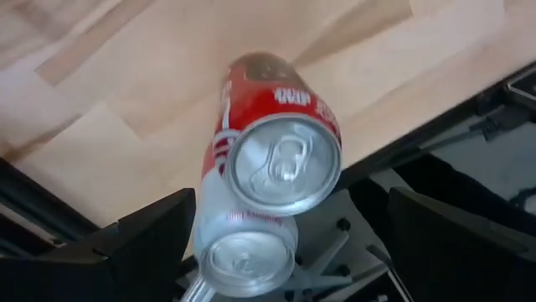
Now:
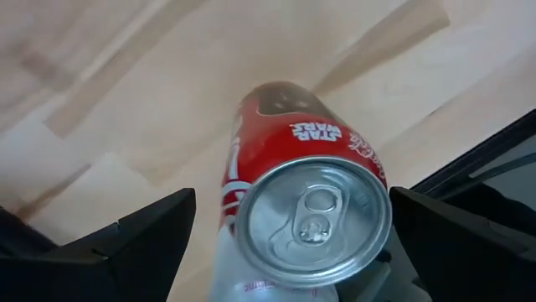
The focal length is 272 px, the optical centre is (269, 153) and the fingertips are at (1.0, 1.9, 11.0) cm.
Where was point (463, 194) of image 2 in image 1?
[410, 163]
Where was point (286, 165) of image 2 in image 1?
[267, 120]
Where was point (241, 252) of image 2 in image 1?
[229, 186]
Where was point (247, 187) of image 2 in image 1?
[236, 135]
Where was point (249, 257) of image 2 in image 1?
[235, 191]
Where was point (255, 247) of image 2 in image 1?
[239, 182]
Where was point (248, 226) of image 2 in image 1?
[235, 165]
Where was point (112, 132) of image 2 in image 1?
[104, 85]
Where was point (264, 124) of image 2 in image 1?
[250, 88]
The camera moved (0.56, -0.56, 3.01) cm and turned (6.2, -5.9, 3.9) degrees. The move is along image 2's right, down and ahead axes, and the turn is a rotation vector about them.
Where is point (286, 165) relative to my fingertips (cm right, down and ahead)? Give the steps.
In image 1: (267, 120)
Lens distortion: small
Without the rotation = (267, 120) rotated by (-6.2, 5.9, -3.9) degrees = (294, 149)
Shift in y = 149 − 165 = -16 px
Pixels from centre = 149 − 153 = -4 px
Depth = (focal length × move down − pixels from centre × move ahead) / shift = (272 × (-0.56) − (-4) × 3.01) / (-16) = (-152.32 − (-12.04)) / (-16) = -140.28 / (-16) = 8.8 cm
Right of the camera = (x − centre x) × depth / focal length = (286 − 269) × 8.8 / 272 = 0.6 cm
Down from the camera = (y − centre y) × depth / focal length = (165 − 153) × 8.8 / 272 = 0.4 cm
From the fingertips = (right, down, depth) − fingertips = (0.6, 0.4, 8.8) − (1.0, 1.9, 11.0) = (-0.4, -1.5, -2.2) cm
Is that point where the fingertips would close? no
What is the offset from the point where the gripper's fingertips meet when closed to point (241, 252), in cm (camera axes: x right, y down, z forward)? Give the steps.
In image 1: (229, 186)
Lens distortion: small
Without the rotation = (229, 186) rotated by (-6.2, 5.9, -3.9) degrees = (260, 218)
Shift in y = 218 − 252 = -34 px
Pixels from centre = 218 − 153 = 65 px
Depth = (focal length × move down − pixels from centre × move ahead) / shift = (272 × (-0.56) − 65 × 3.01) / (-34) = (-152.32 − 195.65) / (-34) = -347.97 / (-34) = 10.2 cm
Right of the camera = (x − centre x) × depth / focal length = (241 − 269) × 10.2 / 272 = -1.0 cm
Down from the camera = (y − centre y) × depth / focal length = (252 − 153) × 10.2 / 272 = 3.7 cm
From the fingertips = (right, down, depth) − fingertips = (-1.0, 3.7, 10.2) − (1.0, 1.9, 11.0) = (-2.0, 1.8, -0.8) cm
Is that point where the fingertips would close? maybe
